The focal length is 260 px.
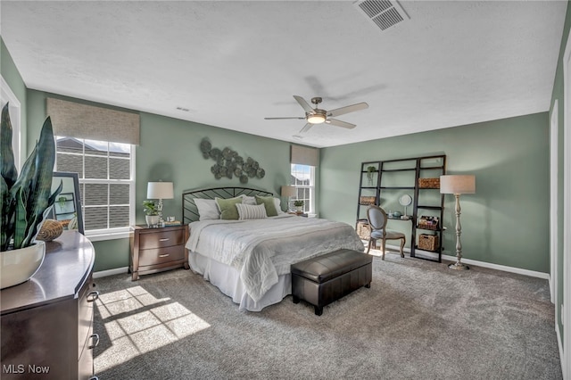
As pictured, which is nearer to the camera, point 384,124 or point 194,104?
point 194,104

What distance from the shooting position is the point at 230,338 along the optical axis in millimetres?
2242

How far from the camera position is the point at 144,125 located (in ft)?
13.4

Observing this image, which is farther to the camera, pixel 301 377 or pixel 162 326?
pixel 162 326

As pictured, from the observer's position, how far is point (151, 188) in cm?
384

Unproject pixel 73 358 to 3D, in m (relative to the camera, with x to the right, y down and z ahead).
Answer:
(-0.81, 0.65, 0.99)

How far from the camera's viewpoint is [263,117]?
425cm

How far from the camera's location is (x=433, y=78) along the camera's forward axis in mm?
2773

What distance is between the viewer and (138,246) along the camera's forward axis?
3.59 meters

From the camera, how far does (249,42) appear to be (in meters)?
2.14

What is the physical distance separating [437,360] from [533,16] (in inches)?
102

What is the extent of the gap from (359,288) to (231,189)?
3.08 m

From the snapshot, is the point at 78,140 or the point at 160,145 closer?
the point at 78,140

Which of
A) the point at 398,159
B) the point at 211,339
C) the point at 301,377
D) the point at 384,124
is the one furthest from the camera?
the point at 398,159

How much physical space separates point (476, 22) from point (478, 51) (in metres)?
0.46

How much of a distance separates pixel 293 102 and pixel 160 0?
6.72 ft

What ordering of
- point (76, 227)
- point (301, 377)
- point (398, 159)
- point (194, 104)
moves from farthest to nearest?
point (398, 159)
point (194, 104)
point (76, 227)
point (301, 377)

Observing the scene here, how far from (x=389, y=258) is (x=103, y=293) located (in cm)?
455

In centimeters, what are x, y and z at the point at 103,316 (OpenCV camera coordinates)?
(-183, 127, 258)

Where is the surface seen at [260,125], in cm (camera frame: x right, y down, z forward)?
(-48, -121, 480)

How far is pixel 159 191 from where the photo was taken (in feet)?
12.6

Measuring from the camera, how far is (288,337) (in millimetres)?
2268

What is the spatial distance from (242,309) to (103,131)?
316 centimetres
